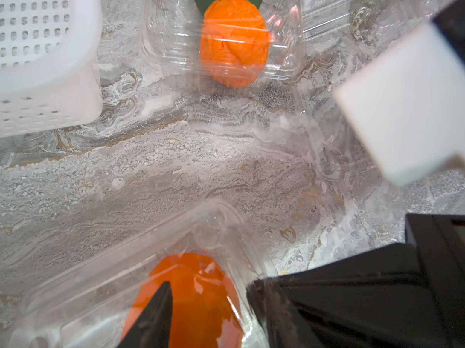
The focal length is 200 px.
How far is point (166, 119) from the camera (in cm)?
20.3
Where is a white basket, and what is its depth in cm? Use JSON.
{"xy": [16, 76], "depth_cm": 8.7}
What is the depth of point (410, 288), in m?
0.068
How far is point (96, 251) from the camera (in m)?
0.172
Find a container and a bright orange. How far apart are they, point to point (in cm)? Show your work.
Container: at (74, 310), depth: about 16.2 cm
Bright orange: at (236, 36), depth: about 16.3 cm
Offset in the image plane: about 24.5 cm
Depth offset = 16.3 - 16.2 = 0.1 cm
Distance = sqrt(offset in the image plane^2 + depth offset^2) = sqrt(24.5^2 + 0.1^2) = 24.5 cm
